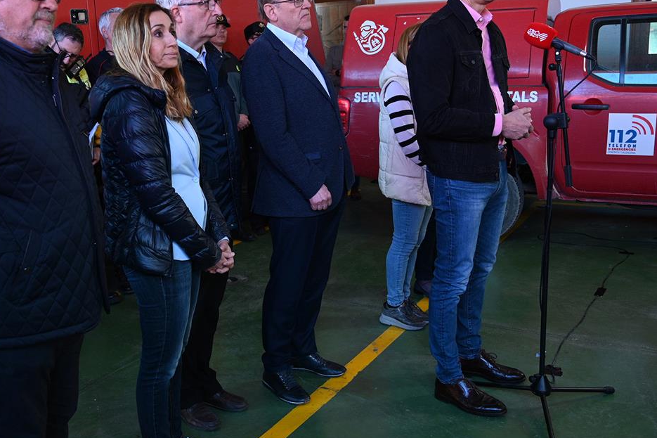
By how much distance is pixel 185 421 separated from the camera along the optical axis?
308 cm

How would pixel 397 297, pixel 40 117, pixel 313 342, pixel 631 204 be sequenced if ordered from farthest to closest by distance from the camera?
pixel 631 204 > pixel 397 297 > pixel 313 342 > pixel 40 117

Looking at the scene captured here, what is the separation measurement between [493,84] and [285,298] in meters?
1.36

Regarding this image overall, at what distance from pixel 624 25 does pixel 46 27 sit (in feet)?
15.3

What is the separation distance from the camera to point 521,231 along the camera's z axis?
6.23 metres

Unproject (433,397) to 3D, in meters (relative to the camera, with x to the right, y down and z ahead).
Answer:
(0.51, 0.87, 3.34)

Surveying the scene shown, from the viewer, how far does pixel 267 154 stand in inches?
120

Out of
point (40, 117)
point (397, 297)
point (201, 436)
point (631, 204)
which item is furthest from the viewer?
point (631, 204)

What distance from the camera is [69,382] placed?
2.05m

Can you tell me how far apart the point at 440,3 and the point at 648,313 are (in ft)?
9.45

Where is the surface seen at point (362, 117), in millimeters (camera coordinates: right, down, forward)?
(299, -888, 5846)

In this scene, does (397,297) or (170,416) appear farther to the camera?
(397,297)

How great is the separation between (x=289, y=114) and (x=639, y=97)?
10.6 feet

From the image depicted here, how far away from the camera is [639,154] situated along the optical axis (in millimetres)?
5126

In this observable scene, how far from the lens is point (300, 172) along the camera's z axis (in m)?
3.01

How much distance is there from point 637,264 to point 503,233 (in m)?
1.12

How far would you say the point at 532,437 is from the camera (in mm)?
2958

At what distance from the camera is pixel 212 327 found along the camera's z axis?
9.95 ft

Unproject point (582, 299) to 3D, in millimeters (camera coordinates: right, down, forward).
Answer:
(1691, 533, 4557)

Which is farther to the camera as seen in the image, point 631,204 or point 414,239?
point 631,204

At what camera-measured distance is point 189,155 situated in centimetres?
242

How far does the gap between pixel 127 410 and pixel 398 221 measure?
74.0 inches
